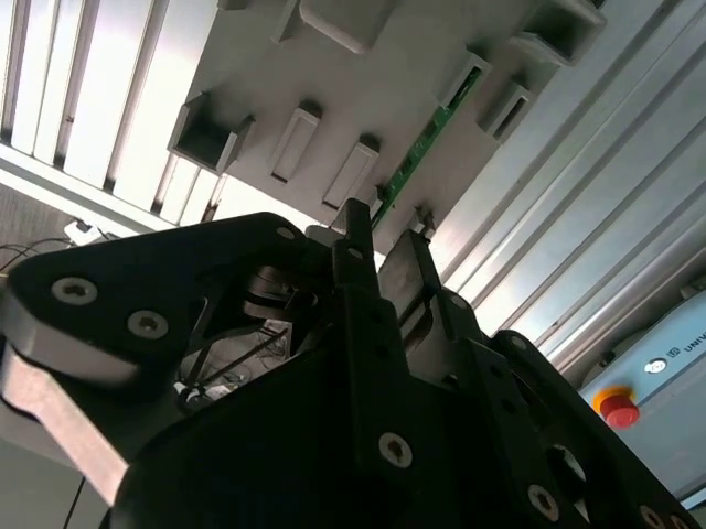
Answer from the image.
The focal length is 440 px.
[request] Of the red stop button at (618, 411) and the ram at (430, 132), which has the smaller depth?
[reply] In the depth comparison of the red stop button at (618, 411) and the ram at (430, 132), the closer one is the ram.
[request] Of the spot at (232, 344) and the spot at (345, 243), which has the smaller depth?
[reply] In the depth comparison of the spot at (232, 344) and the spot at (345, 243), the closer one is the spot at (345, 243).
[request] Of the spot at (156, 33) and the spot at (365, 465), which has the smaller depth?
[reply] In the depth comparison of the spot at (156, 33) and the spot at (365, 465), the closer one is the spot at (365, 465).
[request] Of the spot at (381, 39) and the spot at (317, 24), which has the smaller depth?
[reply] In the depth comparison of the spot at (381, 39) and the spot at (317, 24), the closer one is the spot at (317, 24).
